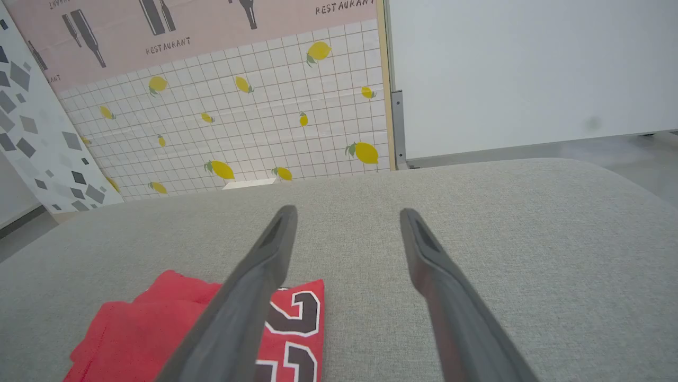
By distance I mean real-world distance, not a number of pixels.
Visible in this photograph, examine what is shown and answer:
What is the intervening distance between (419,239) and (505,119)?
114.4cm

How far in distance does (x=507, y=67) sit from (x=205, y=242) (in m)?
1.09

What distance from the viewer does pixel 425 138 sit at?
3.543ft

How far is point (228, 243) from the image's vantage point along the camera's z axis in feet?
1.11

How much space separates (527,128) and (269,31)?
1.01m

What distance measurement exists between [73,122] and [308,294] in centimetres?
136.9

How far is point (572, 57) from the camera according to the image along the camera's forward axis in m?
0.87

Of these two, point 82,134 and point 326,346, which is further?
point 82,134

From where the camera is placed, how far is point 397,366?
0.602 ft

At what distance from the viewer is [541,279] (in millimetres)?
226

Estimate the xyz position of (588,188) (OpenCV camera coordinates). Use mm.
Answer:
(327, -2, 332)

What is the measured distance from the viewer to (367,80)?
82.4 cm

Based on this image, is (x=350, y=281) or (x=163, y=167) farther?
(x=163, y=167)

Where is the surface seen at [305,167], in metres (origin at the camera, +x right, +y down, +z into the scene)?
(-0.128, -0.086, 1.007)

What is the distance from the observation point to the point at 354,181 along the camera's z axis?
0.44 meters

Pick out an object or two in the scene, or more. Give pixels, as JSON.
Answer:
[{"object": "garment", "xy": [138, 334]}]

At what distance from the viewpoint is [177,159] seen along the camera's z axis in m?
1.06

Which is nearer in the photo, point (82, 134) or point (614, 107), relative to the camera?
point (614, 107)
